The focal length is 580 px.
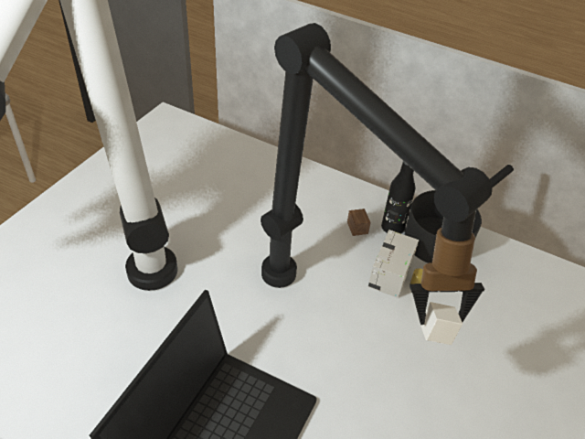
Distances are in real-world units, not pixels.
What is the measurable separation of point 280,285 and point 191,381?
1.039ft

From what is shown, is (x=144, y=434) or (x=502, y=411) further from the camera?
(x=502, y=411)

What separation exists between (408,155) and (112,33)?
1.601ft

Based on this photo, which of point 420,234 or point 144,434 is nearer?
point 144,434

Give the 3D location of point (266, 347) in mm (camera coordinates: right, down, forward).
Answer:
(-54, 264, 1208)

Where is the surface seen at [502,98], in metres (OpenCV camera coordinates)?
(0.573, -0.331, 1.574)

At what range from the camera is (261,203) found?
150.8 centimetres

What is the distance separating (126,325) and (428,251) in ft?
2.282

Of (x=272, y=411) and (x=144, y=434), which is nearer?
(x=144, y=434)

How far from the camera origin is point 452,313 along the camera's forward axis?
0.995 m

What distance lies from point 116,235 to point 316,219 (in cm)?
48.7

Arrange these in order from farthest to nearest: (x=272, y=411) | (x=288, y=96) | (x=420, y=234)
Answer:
(x=420, y=234), (x=272, y=411), (x=288, y=96)

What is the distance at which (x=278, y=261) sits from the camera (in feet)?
4.179

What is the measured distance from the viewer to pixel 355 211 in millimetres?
1444

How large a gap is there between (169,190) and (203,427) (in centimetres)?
66.1

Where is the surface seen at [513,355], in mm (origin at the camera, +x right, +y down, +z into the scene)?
(469, 288, 1223)

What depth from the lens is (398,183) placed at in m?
1.351

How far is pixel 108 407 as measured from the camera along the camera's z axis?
110.1cm

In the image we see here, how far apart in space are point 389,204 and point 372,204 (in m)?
0.133

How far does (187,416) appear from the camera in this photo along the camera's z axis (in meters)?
1.083

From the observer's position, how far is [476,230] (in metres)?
1.388

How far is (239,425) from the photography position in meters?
1.074

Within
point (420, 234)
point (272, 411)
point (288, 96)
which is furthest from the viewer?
point (420, 234)
